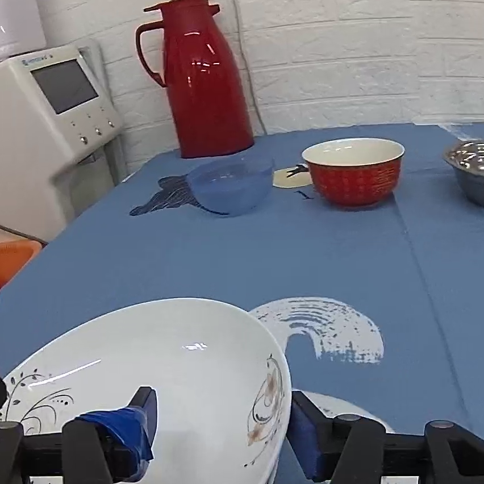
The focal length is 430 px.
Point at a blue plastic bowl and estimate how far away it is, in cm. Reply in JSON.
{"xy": [230, 186], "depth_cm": 43.0}
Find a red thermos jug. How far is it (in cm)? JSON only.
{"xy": [199, 79], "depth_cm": 65.3}
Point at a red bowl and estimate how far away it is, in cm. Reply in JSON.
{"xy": [357, 171], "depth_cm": 36.9}
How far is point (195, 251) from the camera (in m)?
0.402
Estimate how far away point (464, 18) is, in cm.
56.4
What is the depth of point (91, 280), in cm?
39.7
